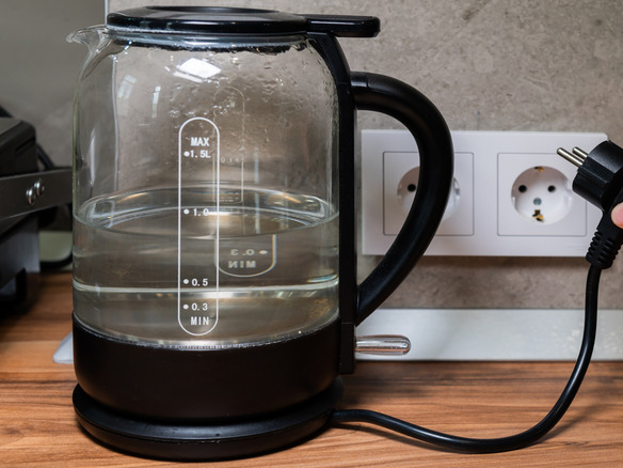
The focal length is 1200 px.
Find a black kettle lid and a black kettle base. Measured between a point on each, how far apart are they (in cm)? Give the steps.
Black kettle lid: pixel (239, 21), depth ~ 62.5 cm
Black kettle base: pixel (205, 434), depth ~ 65.3 cm
Difference across the image ~ 22.1 cm
Depth difference = 65.3 - 62.5 = 2.8 cm
Straight-line distance = sqrt(difference across the image**2 + depth difference**2) = sqrt(22.1**2 + 2.8**2) = 22.3 cm
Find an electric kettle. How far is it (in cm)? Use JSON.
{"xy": [228, 224], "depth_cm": 64.8}
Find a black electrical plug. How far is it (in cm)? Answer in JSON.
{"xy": [607, 192], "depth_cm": 68.8}
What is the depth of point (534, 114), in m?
0.83
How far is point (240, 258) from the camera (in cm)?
65.1
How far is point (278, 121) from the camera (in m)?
0.69
